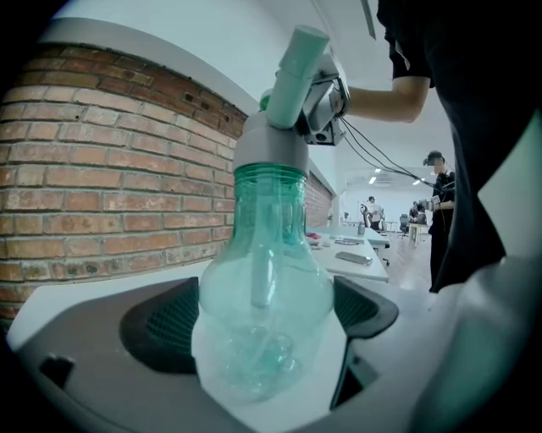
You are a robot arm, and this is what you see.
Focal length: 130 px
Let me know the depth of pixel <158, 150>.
28.7 cm
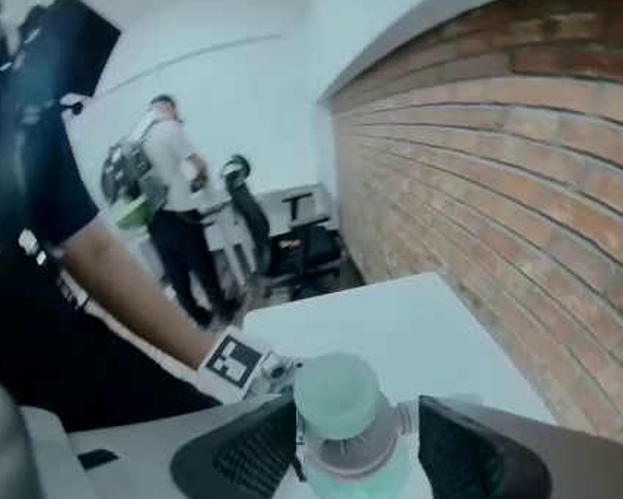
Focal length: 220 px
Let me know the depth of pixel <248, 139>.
208.4 cm
